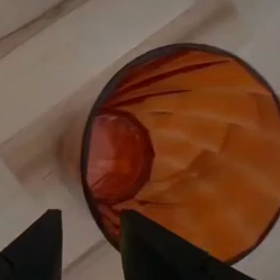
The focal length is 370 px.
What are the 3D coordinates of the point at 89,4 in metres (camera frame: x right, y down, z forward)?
(-0.034, -0.090, 0.248)

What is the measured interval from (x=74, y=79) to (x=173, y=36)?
7.8 cm

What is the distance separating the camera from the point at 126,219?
98 millimetres

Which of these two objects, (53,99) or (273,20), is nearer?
(53,99)

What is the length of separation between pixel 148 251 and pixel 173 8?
22.4 cm

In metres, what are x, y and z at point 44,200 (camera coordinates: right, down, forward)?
(-0.063, 0.040, 0.233)

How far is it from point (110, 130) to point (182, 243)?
6.44 inches

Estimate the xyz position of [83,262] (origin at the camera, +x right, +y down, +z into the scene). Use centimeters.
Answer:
(-3.8, 8.4, 24.2)

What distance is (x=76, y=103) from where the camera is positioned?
9.55 inches

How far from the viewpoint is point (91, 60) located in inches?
9.75

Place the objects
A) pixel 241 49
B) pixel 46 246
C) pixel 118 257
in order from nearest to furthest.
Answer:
pixel 46 246 → pixel 118 257 → pixel 241 49

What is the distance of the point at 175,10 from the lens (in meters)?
0.27

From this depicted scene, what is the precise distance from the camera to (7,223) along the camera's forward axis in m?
0.22

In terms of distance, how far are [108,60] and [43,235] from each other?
0.619 ft

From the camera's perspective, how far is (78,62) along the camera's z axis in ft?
0.80

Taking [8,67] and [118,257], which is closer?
[8,67]

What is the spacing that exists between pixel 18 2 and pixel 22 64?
40 millimetres

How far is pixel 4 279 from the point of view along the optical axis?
0.189 ft

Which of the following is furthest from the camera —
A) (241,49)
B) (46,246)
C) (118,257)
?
(241,49)

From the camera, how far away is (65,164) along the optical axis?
0.24 meters

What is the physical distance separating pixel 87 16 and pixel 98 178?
10.8 cm

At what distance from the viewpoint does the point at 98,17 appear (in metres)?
0.25
